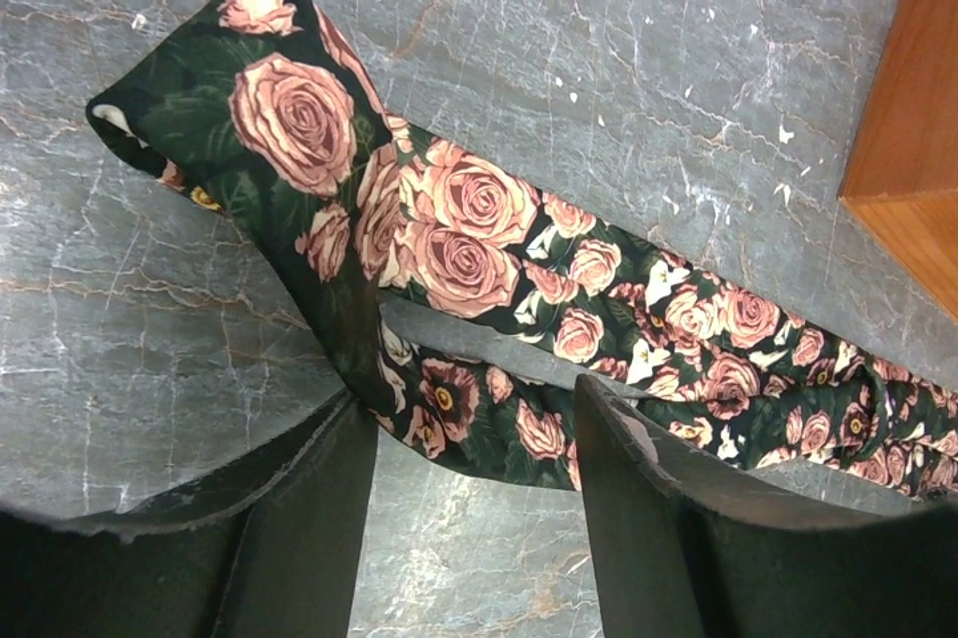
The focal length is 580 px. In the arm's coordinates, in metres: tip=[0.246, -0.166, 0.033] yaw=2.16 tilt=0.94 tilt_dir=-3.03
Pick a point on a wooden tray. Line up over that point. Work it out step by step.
Wooden tray: at (909, 196)
Going straight down, the gripper lands at: (449, 384)
Error right in the picture ≈ 0.216 m
Error up in the picture ≈ 0.062 m
Picture right, in the arm's axes = (cos(yaw), sin(yaw)) = (cos(2.16), sin(2.16)) = (-0.556, 0.831)
Picture up, in the arm's axes = (-sin(yaw), cos(yaw)) = (-0.831, -0.556)
Move = error right × picture right + error up × picture up = 0.216 × (-0.556, 0.831) + 0.062 × (-0.831, -0.556) = (-0.172, 0.145) m
Goal = tip + move = (0.246, -0.166) + (-0.172, 0.145) = (0.074, -0.021) m
Length of the move = √((-0.172)² + 0.145²) = 0.225 m
Lined up to begin with (within 0.02 m)? 0.225 ≥ 0.02, so no
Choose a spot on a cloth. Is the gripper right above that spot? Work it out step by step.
Cloth: at (246, 116)
Going straight down, the gripper lands at: (449, 384)
Error right in the picture ≈ -0.058 m
Error up in the picture ≈ 0.056 m
Picture right, in the arm's axes = (cos(yaw), sin(yaw)) = (cos(2.16), sin(2.16)) = (-0.556, 0.831)
Picture up, in the arm's axes = (-sin(yaw), cos(yaw)) = (-0.831, -0.556)
Move = error right × picture right + error up × picture up = -0.058 × (-0.556, 0.831) + 0.056 × (-0.831, -0.556) = (-0.014, -0.079) m
Goal = tip + move = (0.246, -0.166) + (-0.014, -0.079) = (0.232, -0.245) m
Length of the move = √((-0.014)² + (-0.079)²) = 0.080 m
Lined up (within 0.02 m)? 0.080 ≥ 0.02, so no
